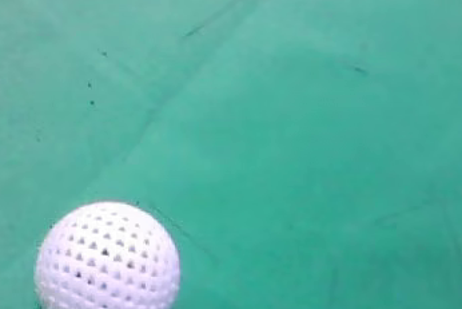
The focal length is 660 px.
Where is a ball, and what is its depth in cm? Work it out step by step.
Pixel: (107, 268)
Opposite edges: (35, 275), (179, 275)
Size in the image = 179 - 35 = 144 px
Actual size ~ 3.8 cm
Depth = focal length * actual size / size in the image = 660 * 3.8 / 144 = 17.4 cm
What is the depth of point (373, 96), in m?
0.226
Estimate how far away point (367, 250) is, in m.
0.217
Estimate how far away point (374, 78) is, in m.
0.227
